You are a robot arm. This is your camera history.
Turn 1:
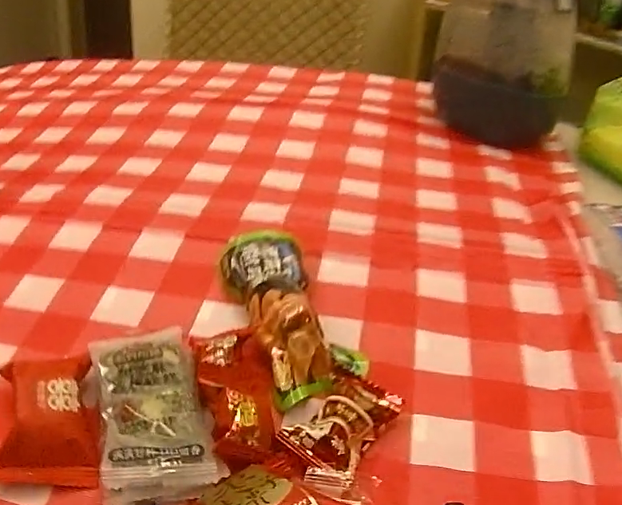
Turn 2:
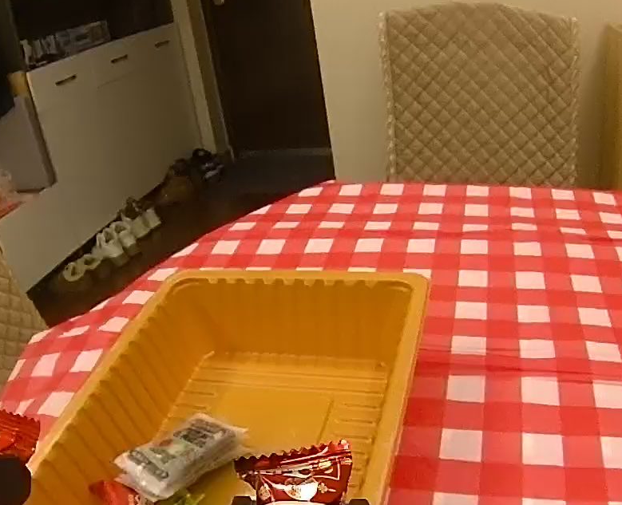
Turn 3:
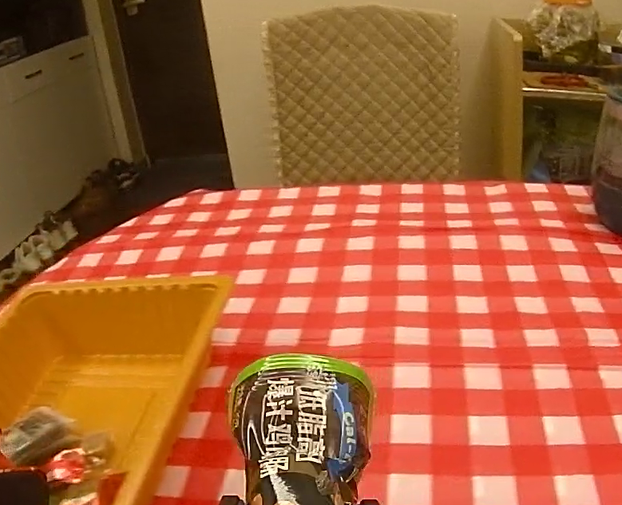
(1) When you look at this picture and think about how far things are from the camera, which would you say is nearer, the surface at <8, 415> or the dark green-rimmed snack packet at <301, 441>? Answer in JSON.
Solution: {"estimate": "dark green-rimmed snack packet at <301, 441>"}
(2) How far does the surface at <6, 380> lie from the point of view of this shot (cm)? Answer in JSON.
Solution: {"estimate_cm": 46.1}
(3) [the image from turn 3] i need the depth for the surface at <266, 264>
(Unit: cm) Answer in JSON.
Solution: {"estimate_cm": 64.0}
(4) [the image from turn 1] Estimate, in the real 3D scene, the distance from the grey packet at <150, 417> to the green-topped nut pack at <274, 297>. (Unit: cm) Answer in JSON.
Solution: {"estimate_cm": 8.6}
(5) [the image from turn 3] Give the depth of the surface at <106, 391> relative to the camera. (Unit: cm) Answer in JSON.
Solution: {"estimate_cm": 47.6}
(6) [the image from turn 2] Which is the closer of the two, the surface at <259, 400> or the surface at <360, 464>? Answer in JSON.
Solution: {"estimate": "surface at <360, 464>"}
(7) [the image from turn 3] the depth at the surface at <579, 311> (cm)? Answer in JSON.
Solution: {"estimate_cm": 50.6}
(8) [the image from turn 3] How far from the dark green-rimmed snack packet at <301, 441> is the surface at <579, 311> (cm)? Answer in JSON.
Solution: {"estimate_cm": 43.4}
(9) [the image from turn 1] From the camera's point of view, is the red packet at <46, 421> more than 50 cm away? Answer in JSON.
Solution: {"estimate": false}
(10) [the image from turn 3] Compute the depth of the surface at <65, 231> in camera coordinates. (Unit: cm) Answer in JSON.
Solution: {"estimate_cm": 266.0}
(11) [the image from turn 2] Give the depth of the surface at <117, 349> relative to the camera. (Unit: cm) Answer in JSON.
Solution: {"estimate_cm": 41.4}
